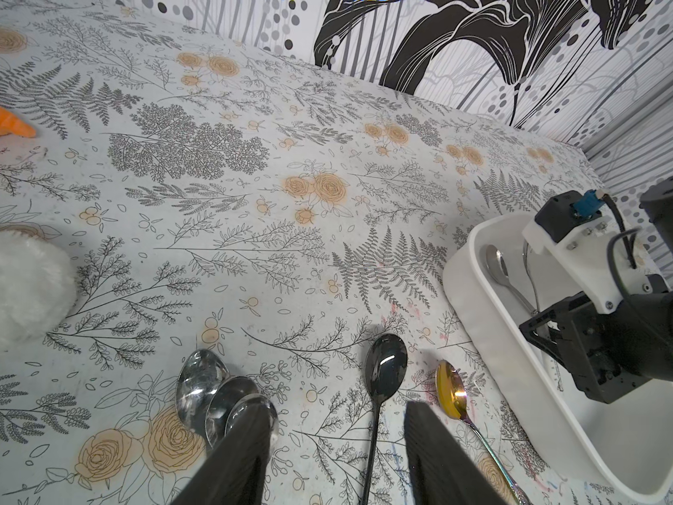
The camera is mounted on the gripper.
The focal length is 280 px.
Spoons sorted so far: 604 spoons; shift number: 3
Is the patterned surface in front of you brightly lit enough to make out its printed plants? Yes, clearly lit
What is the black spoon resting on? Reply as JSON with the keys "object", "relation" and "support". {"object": "black spoon", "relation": "on", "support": "floral-patterned tablecloth"}
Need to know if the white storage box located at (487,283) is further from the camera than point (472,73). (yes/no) No.
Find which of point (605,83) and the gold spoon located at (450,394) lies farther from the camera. point (605,83)
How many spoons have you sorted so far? I have sorted 604 spoons so far.
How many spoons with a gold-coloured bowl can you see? Just one
